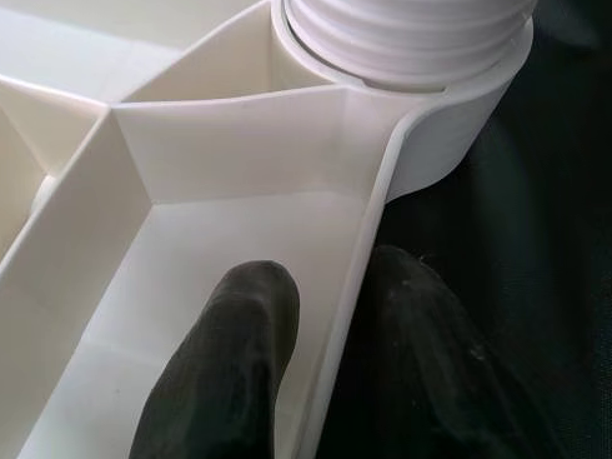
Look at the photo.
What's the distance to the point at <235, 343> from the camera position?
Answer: Around 64 mm.
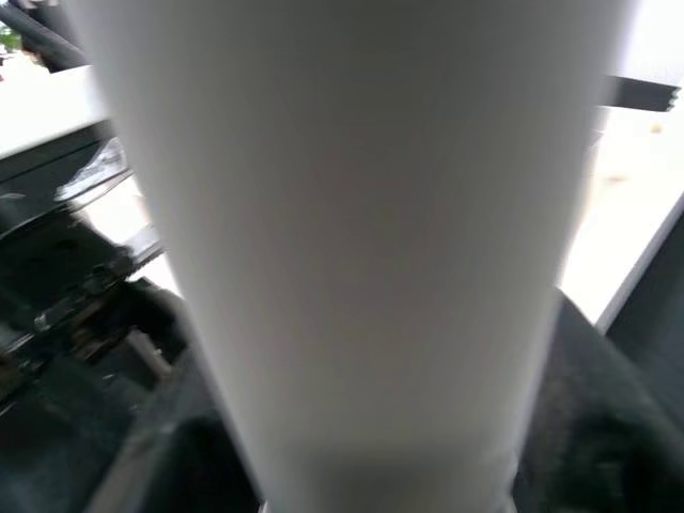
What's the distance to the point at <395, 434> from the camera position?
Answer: Around 62 mm.
